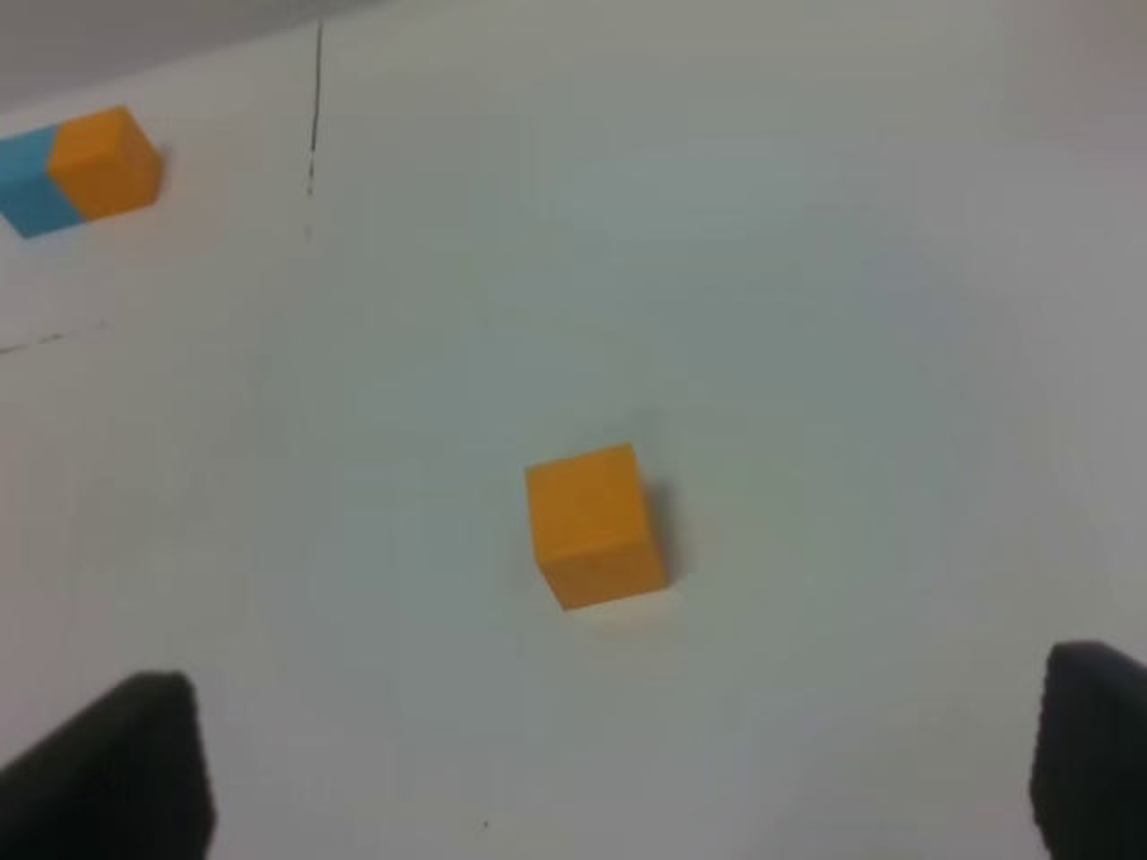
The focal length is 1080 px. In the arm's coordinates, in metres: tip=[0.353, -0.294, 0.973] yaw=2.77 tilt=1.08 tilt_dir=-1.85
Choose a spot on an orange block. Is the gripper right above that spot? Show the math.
Orange block: pixel (595, 525)
Going straight down, the gripper lands: below the image
Error right in the image ≈ -0.022 m
Error up in the image ≈ 0.131 m
Image right, in the arm's axes = (cos(yaw), sin(yaw)) = (cos(2.77), sin(2.77)) = (-0.932, 0.363)
Image up, in the arm's axes = (-sin(yaw), cos(yaw)) = (-0.363, -0.932)
Move = error right * image right + error up * image up = -0.022 * (-0.932, 0.363) + 0.131 * (-0.363, -0.932) = (-0.027, -0.130) m
Target = tip + move = (0.353, -0.294) + (-0.027, -0.130) = (0.326, -0.424) m
Length of the move = sqrt((-0.027)^2 + (-0.130)^2) = 0.133 m
Lined up (within 0.02 m)? 0.133 >= 0.02, so no
